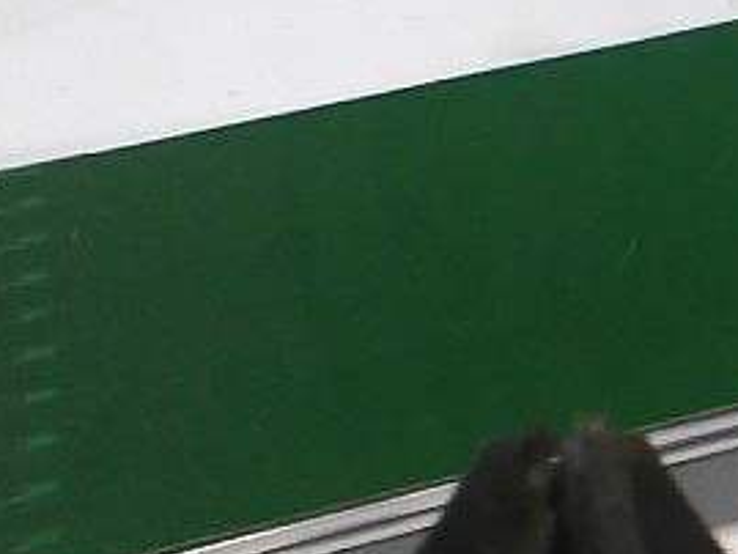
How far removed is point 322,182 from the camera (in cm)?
43.5

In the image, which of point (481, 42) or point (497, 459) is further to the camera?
point (481, 42)

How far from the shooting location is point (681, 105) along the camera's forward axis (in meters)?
0.44

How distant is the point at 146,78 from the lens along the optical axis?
0.57 metres

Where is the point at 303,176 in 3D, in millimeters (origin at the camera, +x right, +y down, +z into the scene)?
(-21, -32, 438)

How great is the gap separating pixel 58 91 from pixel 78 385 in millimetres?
205

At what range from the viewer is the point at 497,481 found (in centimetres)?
10.6

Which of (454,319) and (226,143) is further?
(226,143)

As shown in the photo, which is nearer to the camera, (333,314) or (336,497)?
(336,497)

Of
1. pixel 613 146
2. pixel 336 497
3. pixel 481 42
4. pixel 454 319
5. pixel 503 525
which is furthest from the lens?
pixel 481 42

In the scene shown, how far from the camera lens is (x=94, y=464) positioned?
38.5 cm

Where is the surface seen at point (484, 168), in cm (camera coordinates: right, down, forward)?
(3.7, -3.5, 43.1)

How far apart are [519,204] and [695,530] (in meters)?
0.33

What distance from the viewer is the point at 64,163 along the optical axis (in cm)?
45.4

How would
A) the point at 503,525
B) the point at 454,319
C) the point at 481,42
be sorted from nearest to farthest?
the point at 503,525 → the point at 454,319 → the point at 481,42

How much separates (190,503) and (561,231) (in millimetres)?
135

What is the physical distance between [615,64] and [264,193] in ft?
0.41

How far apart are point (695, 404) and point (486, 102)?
132mm

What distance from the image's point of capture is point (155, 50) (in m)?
0.58

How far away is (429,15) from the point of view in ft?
1.89

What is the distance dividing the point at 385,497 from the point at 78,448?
0.284ft

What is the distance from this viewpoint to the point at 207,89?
563mm

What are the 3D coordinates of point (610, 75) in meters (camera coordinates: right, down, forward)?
(0.081, -0.068, 0.448)
